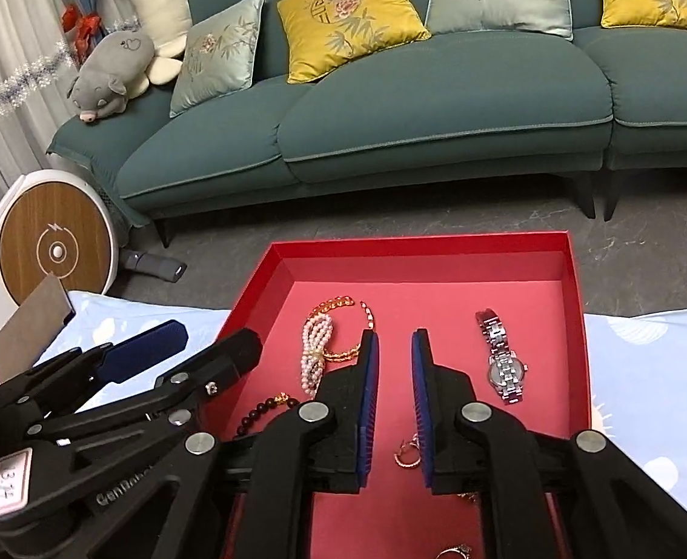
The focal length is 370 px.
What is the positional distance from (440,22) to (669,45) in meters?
0.626

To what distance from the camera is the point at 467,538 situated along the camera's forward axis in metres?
0.158

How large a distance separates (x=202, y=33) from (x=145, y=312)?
1.193m

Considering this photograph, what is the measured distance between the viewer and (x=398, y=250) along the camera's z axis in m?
0.278

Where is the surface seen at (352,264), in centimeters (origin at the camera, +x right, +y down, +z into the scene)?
(0.7, -1.3, 30.4)

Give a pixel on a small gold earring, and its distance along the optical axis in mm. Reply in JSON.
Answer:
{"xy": [408, 453], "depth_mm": 207}

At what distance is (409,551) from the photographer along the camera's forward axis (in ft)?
0.540

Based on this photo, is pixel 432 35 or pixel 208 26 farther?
pixel 208 26

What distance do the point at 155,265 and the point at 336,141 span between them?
2.803ft

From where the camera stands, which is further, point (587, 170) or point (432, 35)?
point (432, 35)

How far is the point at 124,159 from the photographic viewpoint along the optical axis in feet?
3.612

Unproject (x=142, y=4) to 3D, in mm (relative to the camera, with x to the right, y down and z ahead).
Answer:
(-1011, -1229, 1208)

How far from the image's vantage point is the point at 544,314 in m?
0.232

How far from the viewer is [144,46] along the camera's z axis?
3.521 ft

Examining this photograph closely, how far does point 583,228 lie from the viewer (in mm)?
739

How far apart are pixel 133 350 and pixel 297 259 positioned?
177 millimetres

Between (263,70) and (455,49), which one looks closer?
(455,49)

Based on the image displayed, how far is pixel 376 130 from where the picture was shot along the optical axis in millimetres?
679

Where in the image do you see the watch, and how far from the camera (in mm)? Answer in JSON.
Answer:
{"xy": [501, 359], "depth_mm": 218}
